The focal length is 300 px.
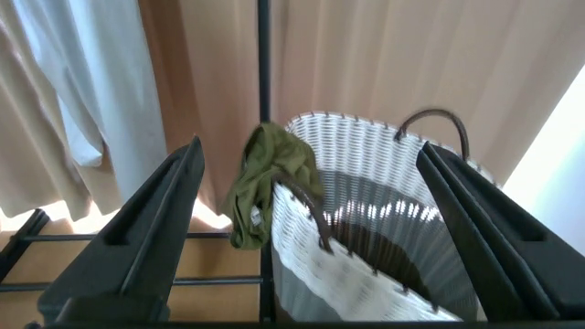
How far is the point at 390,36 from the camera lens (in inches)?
28.11

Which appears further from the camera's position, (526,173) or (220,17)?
(526,173)

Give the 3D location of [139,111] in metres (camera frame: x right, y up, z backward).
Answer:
(-0.220, 0.079, -0.428)

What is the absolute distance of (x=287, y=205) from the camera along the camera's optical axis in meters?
0.441

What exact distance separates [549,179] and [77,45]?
1137 mm

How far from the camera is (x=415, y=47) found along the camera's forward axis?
0.741 m

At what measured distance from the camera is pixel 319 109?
80.0cm

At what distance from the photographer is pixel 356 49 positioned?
71.9cm

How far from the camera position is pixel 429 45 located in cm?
73.9

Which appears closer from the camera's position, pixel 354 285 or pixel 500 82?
pixel 354 285

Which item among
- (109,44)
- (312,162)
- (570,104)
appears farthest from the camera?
(570,104)

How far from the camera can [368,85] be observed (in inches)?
31.00

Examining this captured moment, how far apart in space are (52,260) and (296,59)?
849mm

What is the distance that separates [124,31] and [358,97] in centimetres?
58.8

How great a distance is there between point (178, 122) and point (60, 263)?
51.1 centimetres

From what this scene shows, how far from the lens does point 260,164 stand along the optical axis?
1.551 feet

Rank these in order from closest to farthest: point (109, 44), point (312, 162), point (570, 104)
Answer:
point (109, 44) < point (312, 162) < point (570, 104)

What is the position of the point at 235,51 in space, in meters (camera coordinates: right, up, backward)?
(-0.127, 0.261, -0.679)

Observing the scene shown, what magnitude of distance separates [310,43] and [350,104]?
0.684 ft

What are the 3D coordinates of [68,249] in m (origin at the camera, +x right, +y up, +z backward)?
(-0.631, -0.239, -0.827)

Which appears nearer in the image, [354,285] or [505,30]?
[354,285]

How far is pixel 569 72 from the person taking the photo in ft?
2.317

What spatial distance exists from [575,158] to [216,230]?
1.024 meters
